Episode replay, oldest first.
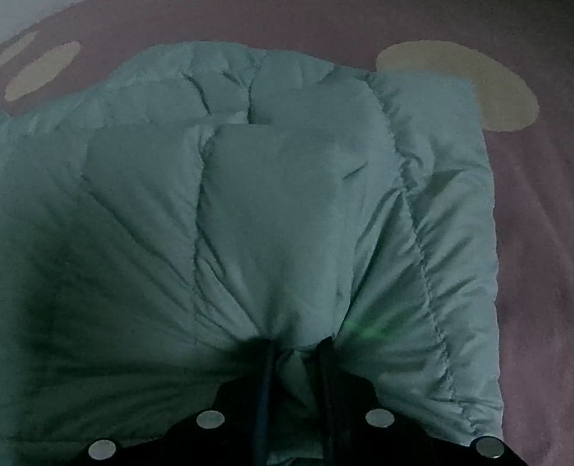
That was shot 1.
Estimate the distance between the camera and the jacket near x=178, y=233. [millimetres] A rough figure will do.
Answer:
146
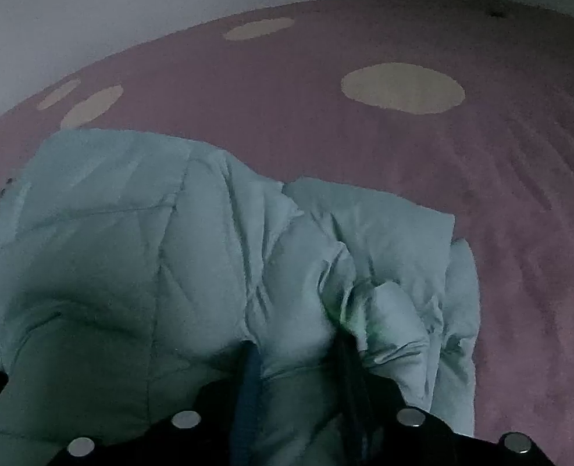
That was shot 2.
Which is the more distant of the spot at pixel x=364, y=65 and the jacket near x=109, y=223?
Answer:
spot at pixel x=364, y=65
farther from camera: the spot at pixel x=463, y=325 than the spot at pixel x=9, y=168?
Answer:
No.
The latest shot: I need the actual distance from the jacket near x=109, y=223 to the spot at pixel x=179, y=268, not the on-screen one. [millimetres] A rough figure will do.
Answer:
34
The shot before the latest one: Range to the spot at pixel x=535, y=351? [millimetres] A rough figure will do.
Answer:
111
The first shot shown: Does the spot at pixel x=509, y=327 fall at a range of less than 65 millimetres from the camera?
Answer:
No.
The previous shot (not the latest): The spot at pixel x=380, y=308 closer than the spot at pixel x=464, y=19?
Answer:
Yes.
